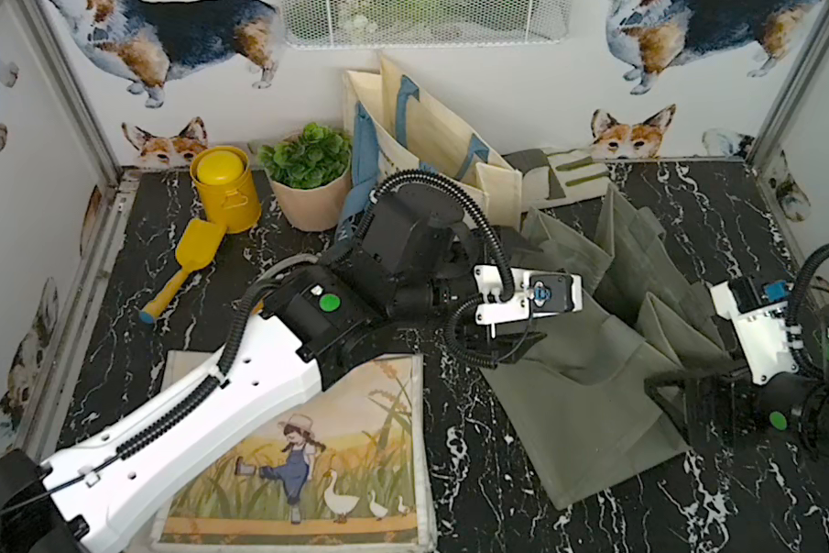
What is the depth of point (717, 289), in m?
0.616
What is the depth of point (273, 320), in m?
0.500
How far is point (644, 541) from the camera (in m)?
0.833
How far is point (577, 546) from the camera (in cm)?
83.1
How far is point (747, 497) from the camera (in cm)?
87.0
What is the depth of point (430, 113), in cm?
101.7
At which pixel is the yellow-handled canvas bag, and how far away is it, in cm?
(349, 473), 85.0 cm
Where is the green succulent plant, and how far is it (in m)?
(317, 156), 1.050 m
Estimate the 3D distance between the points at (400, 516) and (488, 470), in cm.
14.4
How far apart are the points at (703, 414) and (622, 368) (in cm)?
11.4
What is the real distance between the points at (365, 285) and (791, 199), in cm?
97.6
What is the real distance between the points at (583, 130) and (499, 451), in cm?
60.7
